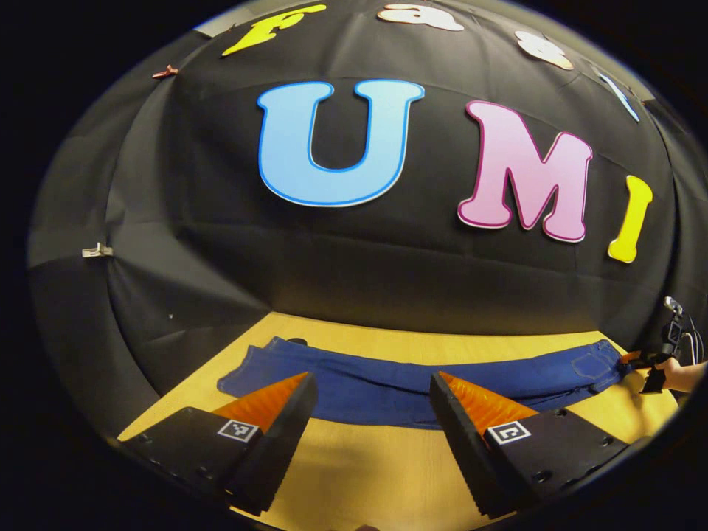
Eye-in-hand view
Q1. Estimate the distance between the camera and the black cloth wall at <379, 266>.
A1. approx. 46.7 centimeters

Q2. From the camera's point of view, which is nearer: pixel <209, 171> or pixel <437, 333>?
A2. pixel <209, 171>

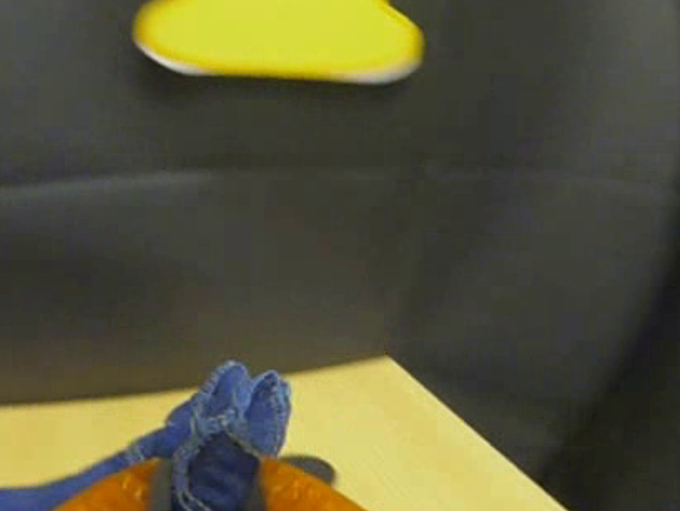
Q3. Estimate the distance between the camera and the table at <464, 480>.
A3. approx. 31.9 centimeters

Q4. From the camera's point of view, which is nearer: pixel <526, 167> or pixel <40, 92>?
A4. pixel <40, 92>

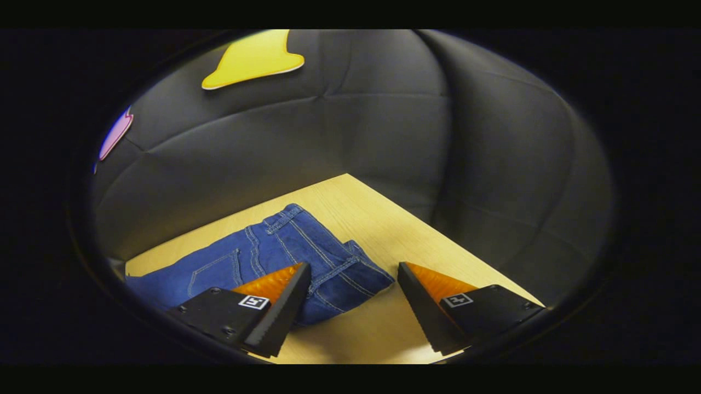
Q5. Estimate the distance between the camera and pixel <400, 135>.
A5. approx. 34.6 centimeters

Q6. From the camera's point of view, which is nearer: pixel <349, 75> or pixel <471, 131>?
A6. pixel <349, 75>

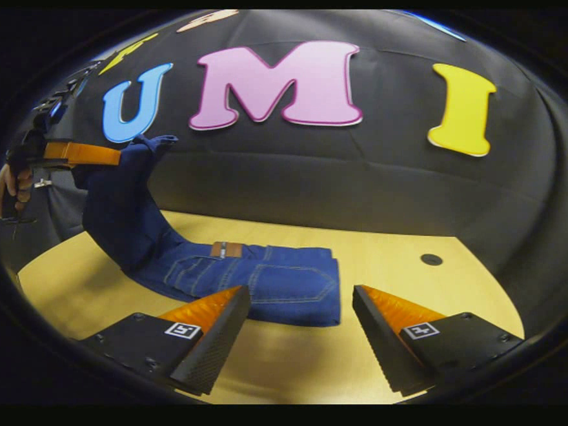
Q7. Estimate the distance between the camera and the table at <390, 249>.
A7. approx. 42.4 centimeters

Q8. From the camera's point of view, which is nearer: pixel <253, 288> or pixel <315, 164>?
A8. pixel <253, 288>

